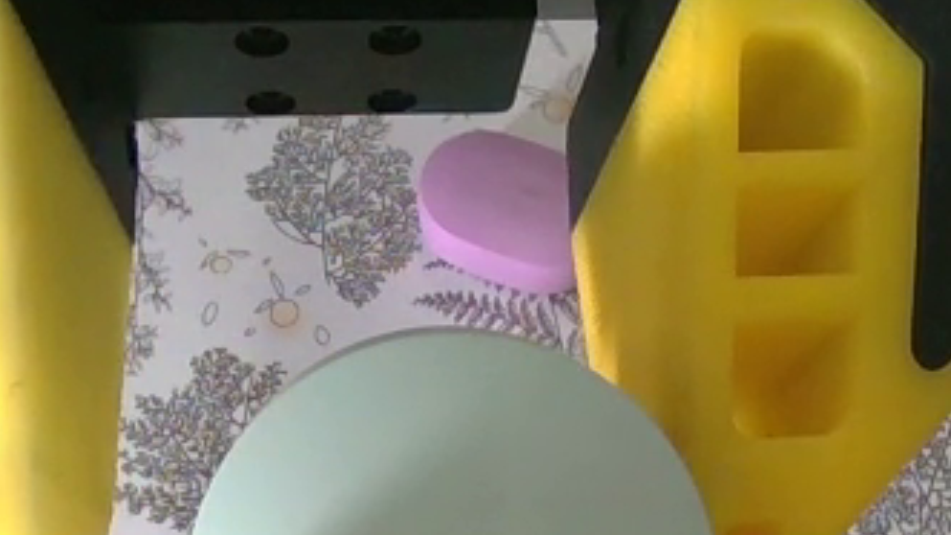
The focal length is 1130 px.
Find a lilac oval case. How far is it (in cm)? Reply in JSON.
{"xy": [489, 191], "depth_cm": 33.3}
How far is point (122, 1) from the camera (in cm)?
12.3
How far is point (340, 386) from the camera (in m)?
0.081
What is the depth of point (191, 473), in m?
0.324
